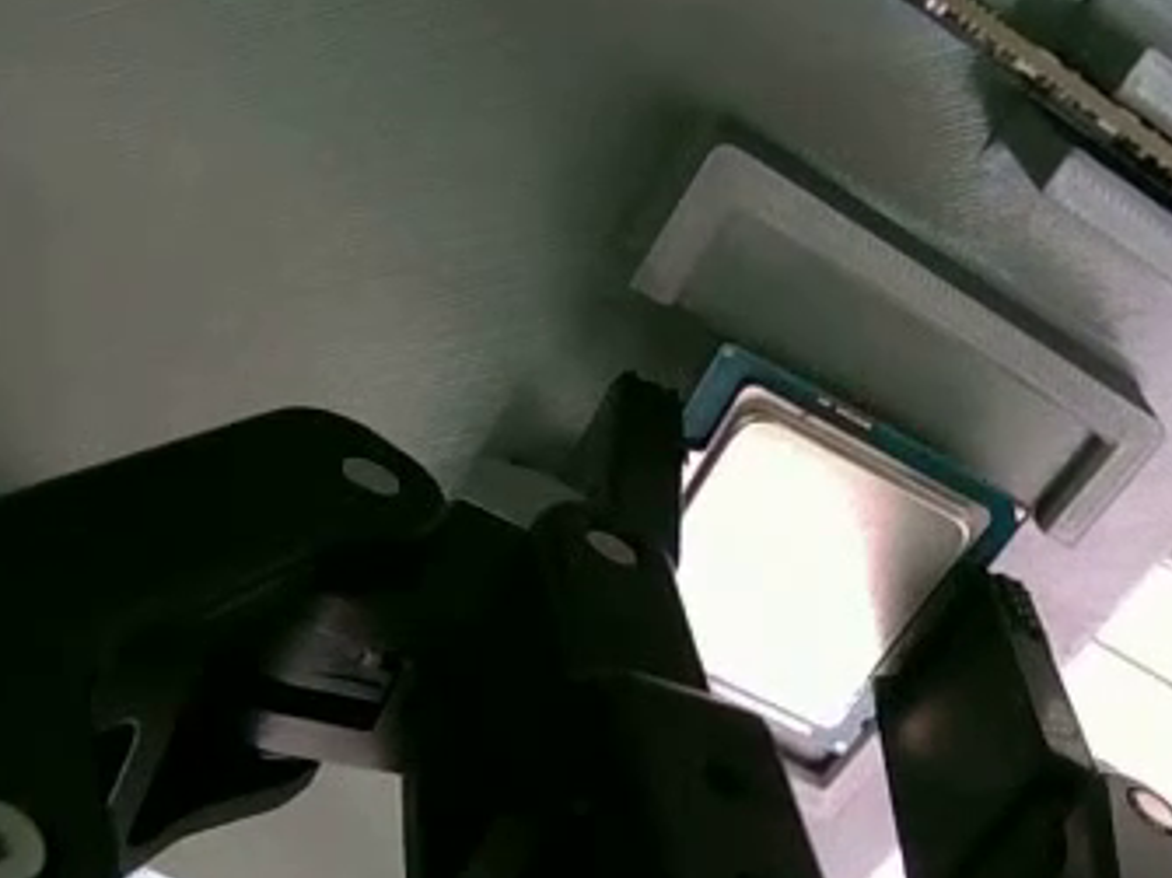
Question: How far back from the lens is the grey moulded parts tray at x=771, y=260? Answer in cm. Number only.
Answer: 14.1

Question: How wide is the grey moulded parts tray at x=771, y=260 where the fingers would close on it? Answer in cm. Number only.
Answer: 1.7

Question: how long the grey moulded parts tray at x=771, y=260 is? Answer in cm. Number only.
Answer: 5.7

